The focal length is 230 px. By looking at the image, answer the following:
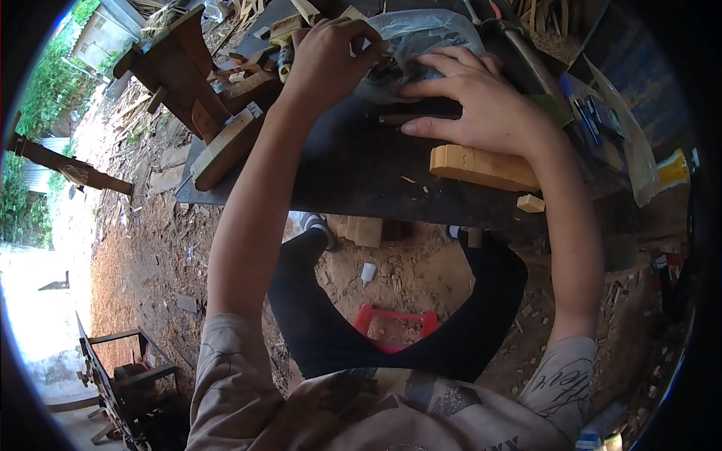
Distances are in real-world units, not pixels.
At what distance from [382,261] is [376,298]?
170 mm

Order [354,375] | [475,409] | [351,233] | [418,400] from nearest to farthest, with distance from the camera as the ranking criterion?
[475,409]
[418,400]
[354,375]
[351,233]

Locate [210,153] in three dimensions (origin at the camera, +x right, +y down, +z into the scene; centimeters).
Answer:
(-18.1, -9.1, 23.6)

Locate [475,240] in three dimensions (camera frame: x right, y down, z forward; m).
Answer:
(0.319, 0.038, 0.562)

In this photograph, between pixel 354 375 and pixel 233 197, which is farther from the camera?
pixel 354 375

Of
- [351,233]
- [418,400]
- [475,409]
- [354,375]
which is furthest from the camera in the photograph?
[351,233]

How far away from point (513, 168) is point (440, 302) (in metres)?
0.90

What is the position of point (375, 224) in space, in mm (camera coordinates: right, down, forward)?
(75, -8, 888)

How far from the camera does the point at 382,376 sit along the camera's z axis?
34.8 centimetres

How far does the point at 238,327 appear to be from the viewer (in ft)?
0.67

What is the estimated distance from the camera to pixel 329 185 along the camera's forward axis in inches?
9.55

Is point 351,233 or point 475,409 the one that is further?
point 351,233

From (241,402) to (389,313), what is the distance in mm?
912

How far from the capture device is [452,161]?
0.19 meters

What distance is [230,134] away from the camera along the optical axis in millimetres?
235

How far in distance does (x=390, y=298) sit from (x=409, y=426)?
0.83m

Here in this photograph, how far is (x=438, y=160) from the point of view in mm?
197

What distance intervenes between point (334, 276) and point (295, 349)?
57.8 cm

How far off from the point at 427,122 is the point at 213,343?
0.30 m

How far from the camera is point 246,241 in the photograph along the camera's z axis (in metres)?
0.20

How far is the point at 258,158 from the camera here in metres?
0.20

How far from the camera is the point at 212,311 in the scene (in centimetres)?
21.5
